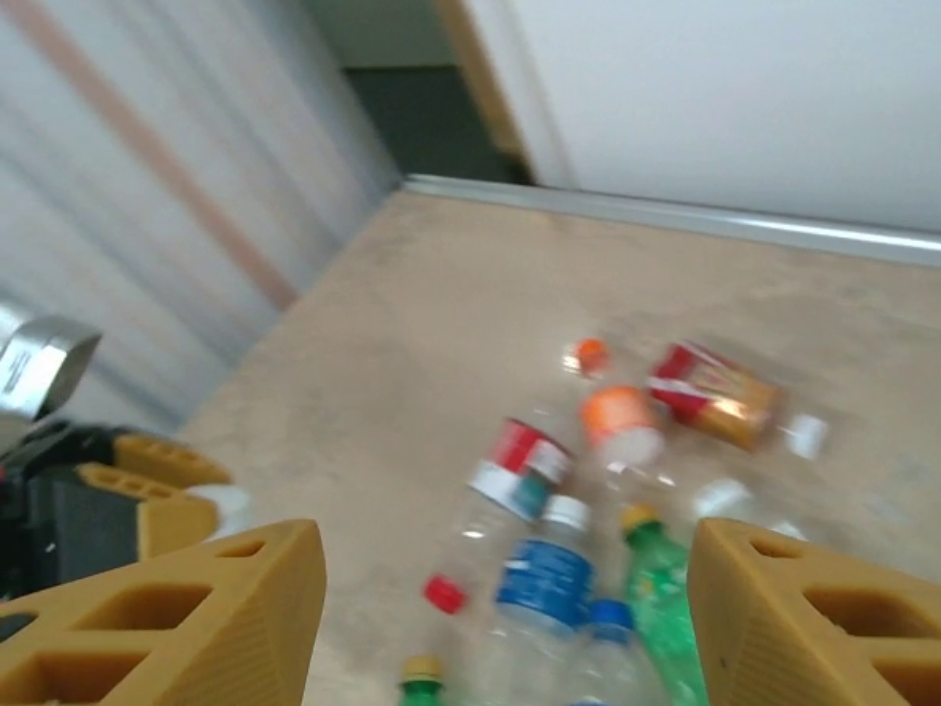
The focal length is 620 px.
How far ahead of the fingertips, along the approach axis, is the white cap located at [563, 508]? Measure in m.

0.291m

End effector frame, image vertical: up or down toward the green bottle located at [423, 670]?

down

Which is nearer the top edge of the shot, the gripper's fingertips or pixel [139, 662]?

the gripper's fingertips

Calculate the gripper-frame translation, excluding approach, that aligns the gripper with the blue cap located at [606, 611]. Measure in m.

right: 0.068m; down: 0.294m

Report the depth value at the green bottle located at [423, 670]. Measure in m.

0.434m

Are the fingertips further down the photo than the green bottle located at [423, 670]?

no

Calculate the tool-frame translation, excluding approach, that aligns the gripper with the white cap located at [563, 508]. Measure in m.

right: 0.042m; down: 0.267m

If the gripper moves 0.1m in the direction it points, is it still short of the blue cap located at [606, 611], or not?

yes

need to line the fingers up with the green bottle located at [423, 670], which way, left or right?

left

